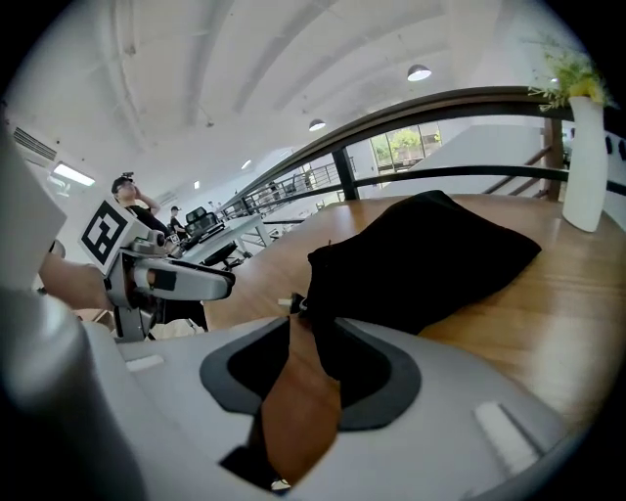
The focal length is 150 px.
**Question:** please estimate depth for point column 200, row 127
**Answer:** About 271.4cm.

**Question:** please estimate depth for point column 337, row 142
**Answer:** About 55.3cm.

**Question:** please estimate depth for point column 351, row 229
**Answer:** About 38.0cm.

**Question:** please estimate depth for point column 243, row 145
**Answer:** About 373.8cm.

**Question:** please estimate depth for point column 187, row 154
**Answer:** About 294.0cm.

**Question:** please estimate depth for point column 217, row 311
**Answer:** About 27.7cm.

